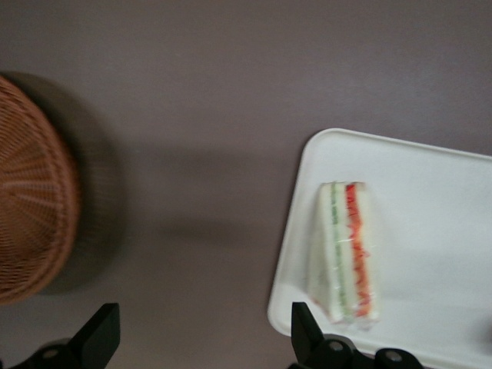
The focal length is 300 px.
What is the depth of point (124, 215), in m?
0.380
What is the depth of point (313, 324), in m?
0.121
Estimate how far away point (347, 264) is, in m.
0.284
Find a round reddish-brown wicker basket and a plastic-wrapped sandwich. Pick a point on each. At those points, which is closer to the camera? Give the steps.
Round reddish-brown wicker basket: at (40, 207), depth ≈ 37.3 cm
Plastic-wrapped sandwich: at (340, 276), depth ≈ 27.9 cm
Comparison: 27.9 < 37.3
Answer: plastic-wrapped sandwich
